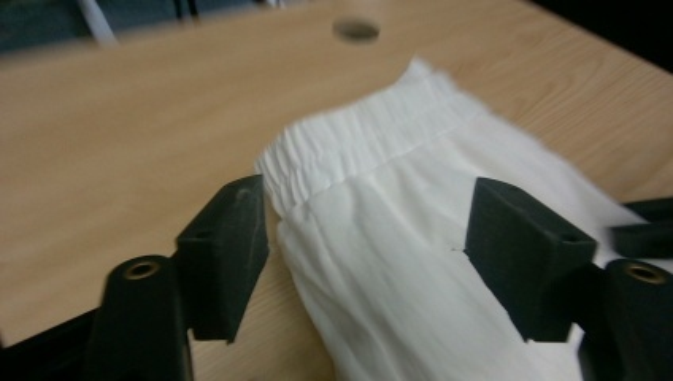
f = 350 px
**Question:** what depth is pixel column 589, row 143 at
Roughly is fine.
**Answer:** around 27 centimeters

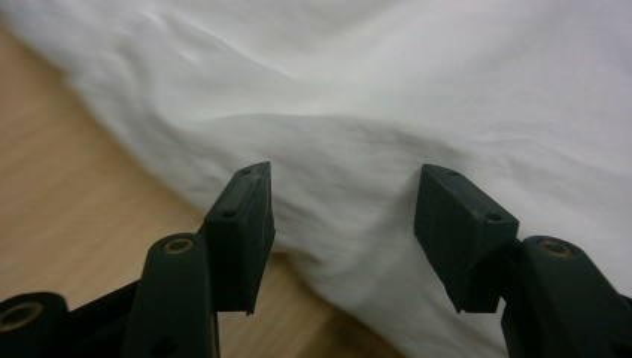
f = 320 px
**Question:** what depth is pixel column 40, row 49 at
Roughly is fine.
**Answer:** around 18 centimeters

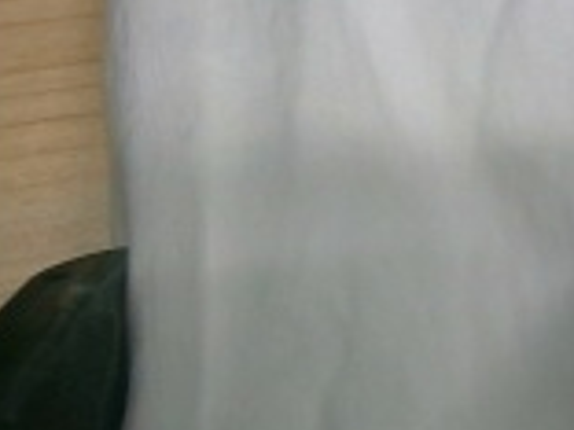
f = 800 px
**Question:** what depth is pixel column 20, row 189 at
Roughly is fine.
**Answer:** around 15 centimeters

